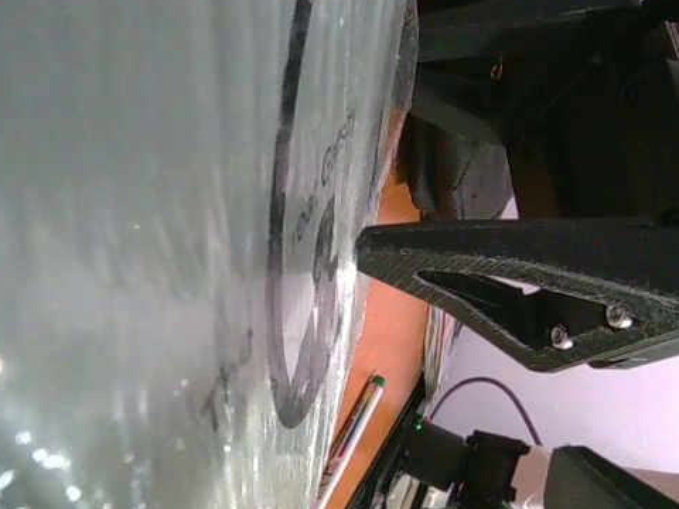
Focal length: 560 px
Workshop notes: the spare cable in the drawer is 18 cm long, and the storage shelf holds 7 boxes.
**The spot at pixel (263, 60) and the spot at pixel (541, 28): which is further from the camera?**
the spot at pixel (541, 28)

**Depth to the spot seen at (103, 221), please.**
6.3 centimeters

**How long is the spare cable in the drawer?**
18 cm

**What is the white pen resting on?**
The white pen is on the orange-brown tabletop.

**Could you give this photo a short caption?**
Gripper beside shiny clear plastic

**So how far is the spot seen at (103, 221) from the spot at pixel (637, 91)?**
14.2 centimeters

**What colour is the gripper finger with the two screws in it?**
Black

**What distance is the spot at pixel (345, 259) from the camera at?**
14.8 centimeters

